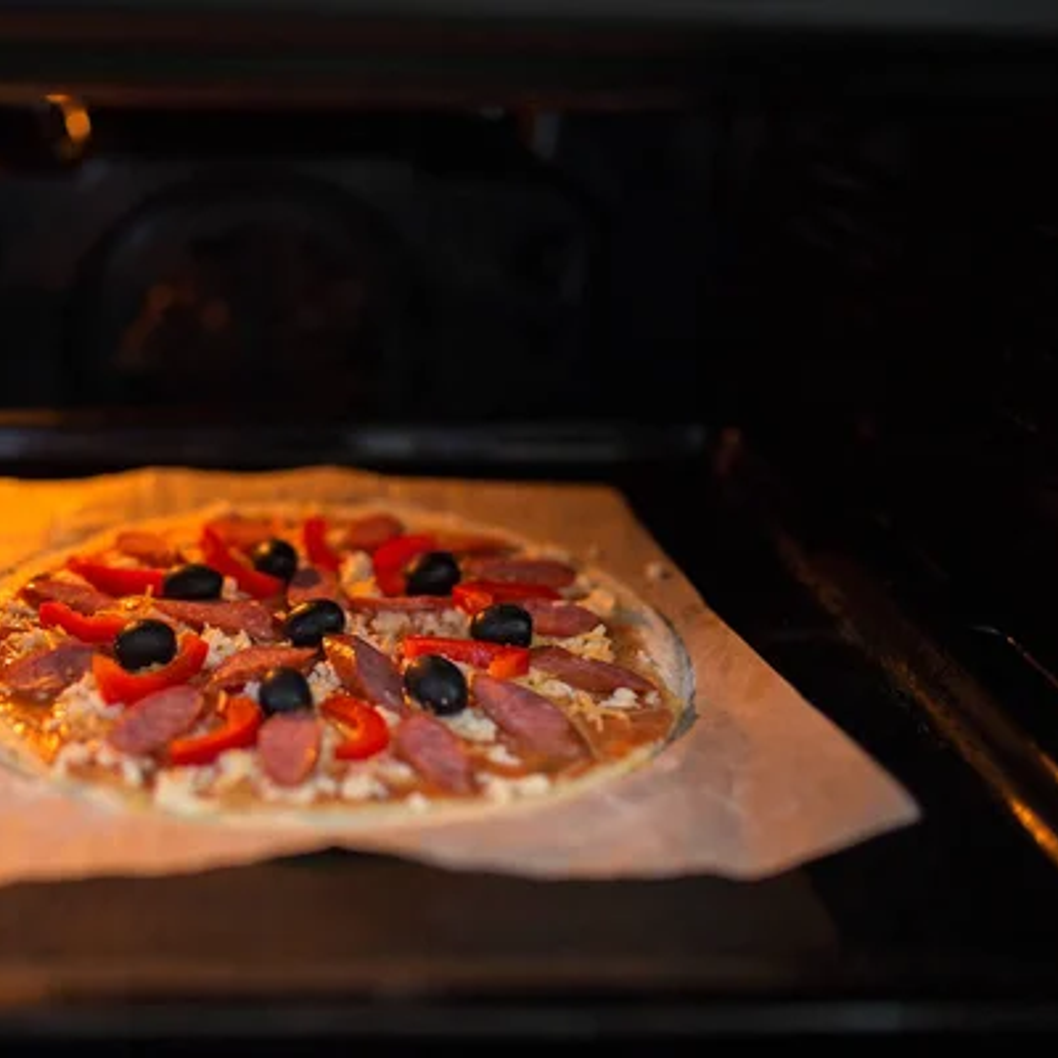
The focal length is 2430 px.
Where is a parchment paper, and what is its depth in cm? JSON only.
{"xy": [35, 834], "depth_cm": 79.1}
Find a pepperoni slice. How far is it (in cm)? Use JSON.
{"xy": [530, 720], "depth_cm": 87.0}
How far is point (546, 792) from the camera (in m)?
0.824
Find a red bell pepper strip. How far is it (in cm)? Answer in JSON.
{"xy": [472, 654], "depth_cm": 91.9}
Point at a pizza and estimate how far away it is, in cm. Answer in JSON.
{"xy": [316, 665], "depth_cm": 90.9}
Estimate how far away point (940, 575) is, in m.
0.956
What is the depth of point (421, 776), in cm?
83.4
